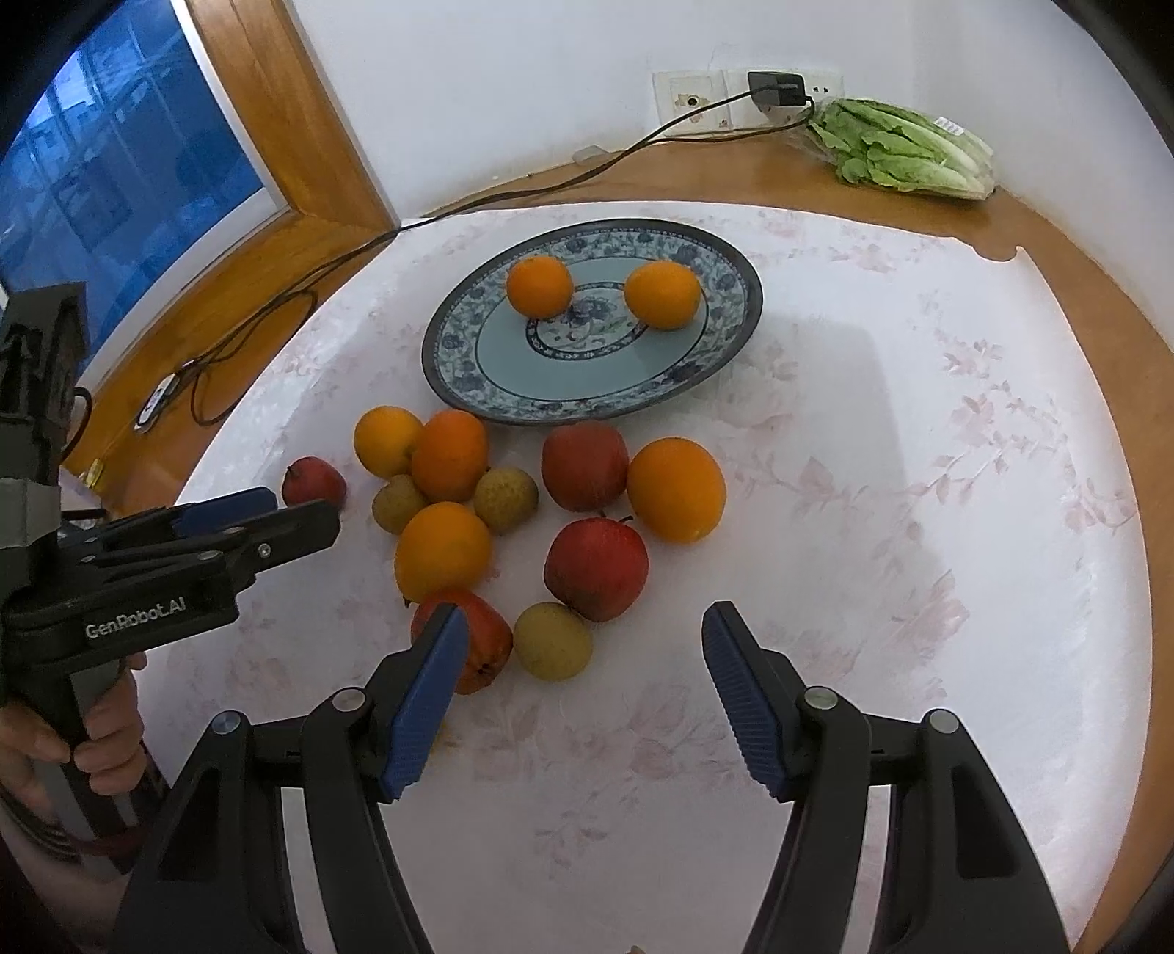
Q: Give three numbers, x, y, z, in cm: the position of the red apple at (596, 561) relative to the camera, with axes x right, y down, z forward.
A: (0.3, 2.0, 12.8)
